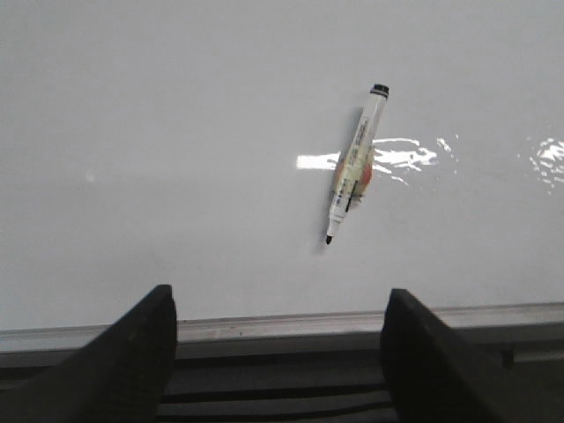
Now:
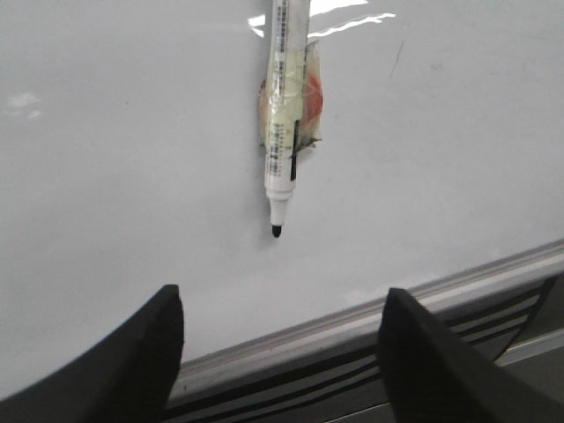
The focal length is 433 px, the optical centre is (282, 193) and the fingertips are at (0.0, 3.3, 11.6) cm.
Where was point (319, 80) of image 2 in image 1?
[371, 167]
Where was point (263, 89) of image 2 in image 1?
[342, 162]
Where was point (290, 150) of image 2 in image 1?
[349, 194]
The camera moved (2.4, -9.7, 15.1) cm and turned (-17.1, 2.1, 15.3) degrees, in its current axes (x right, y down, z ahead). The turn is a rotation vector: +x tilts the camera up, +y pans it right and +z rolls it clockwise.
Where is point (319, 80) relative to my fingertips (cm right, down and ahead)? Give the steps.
Same point in image 1: (371, 167)
Lens distortion: small
Without the rotation = (371, 167) rotated by (17.1, -2.1, -15.3) degrees = (332, 10)
Disparity in y = 10 - 80 = -70 px
Pixels from centre = 10 - 193 = -183 px
Depth = (focal length * move down - pixels from centre * move ahead) / disparity = (433 * (-9.7) - (-183) * 15.1) / (-70) = (-4200.1 - (-2763.3)) / (-70) = -1436.8 / (-70) = 20.5 cm
Right of the camera = (x - centre x) * depth / focal length = (319 - 282) * 20.5 / 433 = 1.8 cm
Down from the camera = (y - centre y) * depth / focal length = (80 - 193) * 20.5 / 433 = -5.3 cm
From the fingertips = (right, down, depth) - fingertips = (1.8, -5.3, 20.5) - (0.0, 3.3, 11.6) = (1.8, -8.6, 8.9) cm
Between the fingers? no
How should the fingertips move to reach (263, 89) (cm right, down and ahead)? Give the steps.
Same point in image 1: (342, 162)
Lens distortion: small
Without the rotation = (342, 162) rotated by (17.1, -2.1, -15.3) degrees = (301, 13)
Disparity in y = 13 - 89 = -76 px
Pixels from centre = 13 - 193 = -180 px
Depth = (focal length * move down - pixels from centre * move ahead) / disparity = (433 * (-9.7) - (-180) * 15.1) / (-76) = (-4200.1 - (-2718)) / (-76) = -1482.1 / (-76) = 19.5 cm
Right of the camera = (x - centre x) * depth / focal length = (263 - 282) * 19.5 / 433 = -0.9 cm
Down from the camera = (y - centre y) * depth / focal length = (89 - 193) * 19.5 / 433 = -4.7 cm
From the fingertips = (right, down, depth) - fingertips = (-0.9, -4.7, 19.5) - (0.0, 3.3, 11.6) = (-0.9, -8.0, 7.9) cm
Between the fingers? no
